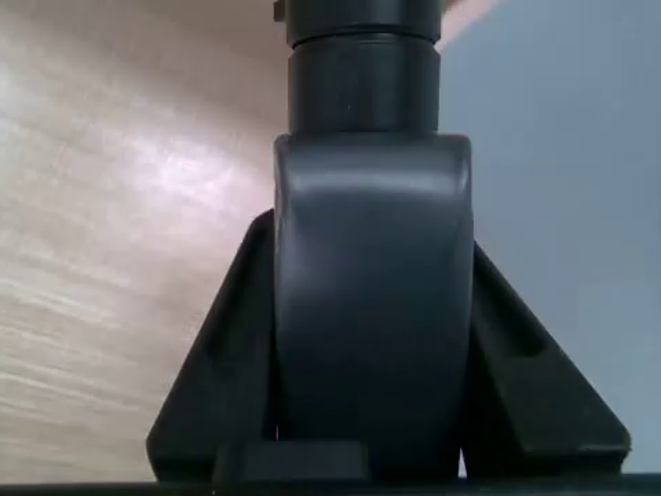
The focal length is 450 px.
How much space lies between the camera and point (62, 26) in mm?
280

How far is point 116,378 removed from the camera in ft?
0.900

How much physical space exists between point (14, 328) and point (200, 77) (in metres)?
0.200

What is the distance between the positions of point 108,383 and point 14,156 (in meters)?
0.149

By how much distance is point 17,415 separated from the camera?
0.252 meters

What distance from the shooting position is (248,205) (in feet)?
1.043

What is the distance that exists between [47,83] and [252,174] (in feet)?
0.459

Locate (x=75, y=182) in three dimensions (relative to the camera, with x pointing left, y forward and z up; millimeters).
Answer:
(160, 275, 41)

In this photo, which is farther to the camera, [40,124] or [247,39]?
[247,39]

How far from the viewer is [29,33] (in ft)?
0.893

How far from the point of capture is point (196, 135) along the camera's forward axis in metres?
0.308

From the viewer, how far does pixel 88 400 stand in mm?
267

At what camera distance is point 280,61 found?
1.110 feet

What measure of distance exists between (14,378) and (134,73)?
20.4cm

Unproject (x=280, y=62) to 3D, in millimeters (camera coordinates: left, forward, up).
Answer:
(38, 338, 140)

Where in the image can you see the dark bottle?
[372, 276]
